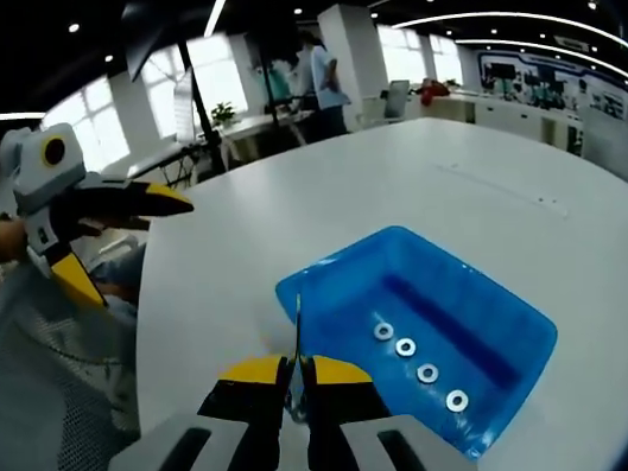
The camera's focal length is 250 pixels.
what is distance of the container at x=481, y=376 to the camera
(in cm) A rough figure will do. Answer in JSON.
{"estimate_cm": 13}
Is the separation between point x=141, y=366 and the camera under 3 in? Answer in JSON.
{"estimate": false}
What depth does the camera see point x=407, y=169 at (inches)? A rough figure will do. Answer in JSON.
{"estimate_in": 18}
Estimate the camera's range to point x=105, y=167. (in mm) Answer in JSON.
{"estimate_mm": 2941}
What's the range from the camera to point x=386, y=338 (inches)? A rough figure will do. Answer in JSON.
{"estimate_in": 7}
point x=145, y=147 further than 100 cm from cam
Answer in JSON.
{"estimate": true}
